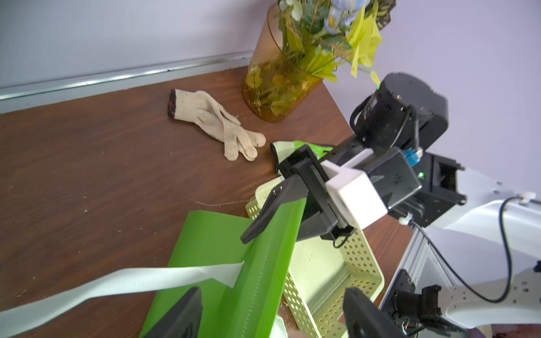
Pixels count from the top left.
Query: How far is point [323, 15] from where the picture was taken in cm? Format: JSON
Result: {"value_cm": 31.9}
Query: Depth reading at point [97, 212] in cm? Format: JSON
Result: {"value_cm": 28.9}
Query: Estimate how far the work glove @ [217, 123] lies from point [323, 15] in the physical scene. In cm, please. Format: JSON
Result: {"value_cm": 26.7}
